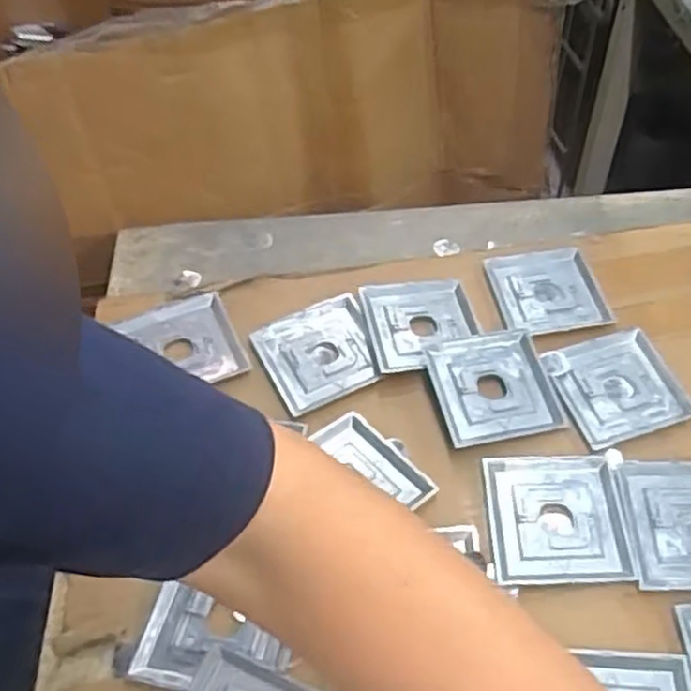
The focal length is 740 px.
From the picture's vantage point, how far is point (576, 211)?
2.252 feet

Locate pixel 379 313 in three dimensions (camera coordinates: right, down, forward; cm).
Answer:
(2.9, -2.7, 60.7)

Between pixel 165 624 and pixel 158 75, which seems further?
pixel 158 75

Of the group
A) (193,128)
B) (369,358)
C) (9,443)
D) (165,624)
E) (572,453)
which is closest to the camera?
(9,443)

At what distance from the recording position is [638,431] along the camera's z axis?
1.742 feet

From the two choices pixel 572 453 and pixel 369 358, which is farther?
pixel 369 358

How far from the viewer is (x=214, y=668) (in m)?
0.44

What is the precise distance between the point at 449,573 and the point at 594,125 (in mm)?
1146

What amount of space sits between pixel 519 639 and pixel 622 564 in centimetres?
23.9

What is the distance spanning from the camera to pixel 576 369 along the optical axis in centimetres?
56.6

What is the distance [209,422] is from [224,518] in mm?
35

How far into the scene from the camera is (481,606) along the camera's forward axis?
0.873 ft

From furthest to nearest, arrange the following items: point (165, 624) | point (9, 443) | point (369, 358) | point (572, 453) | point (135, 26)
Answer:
point (135, 26) > point (369, 358) > point (572, 453) > point (165, 624) > point (9, 443)

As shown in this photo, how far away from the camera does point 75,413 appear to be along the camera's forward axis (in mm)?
267

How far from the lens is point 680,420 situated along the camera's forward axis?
1.743 ft

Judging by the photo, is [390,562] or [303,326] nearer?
[390,562]

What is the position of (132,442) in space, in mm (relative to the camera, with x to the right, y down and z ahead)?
(-74, 34, 271)

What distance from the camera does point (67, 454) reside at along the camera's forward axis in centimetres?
26.8

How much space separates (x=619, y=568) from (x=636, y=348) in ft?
0.61

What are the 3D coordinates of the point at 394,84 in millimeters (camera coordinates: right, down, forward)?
(53, -278, 779)

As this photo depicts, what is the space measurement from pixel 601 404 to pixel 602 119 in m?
0.84

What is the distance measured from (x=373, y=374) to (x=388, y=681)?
1.065 feet

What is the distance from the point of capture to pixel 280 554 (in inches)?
10.60
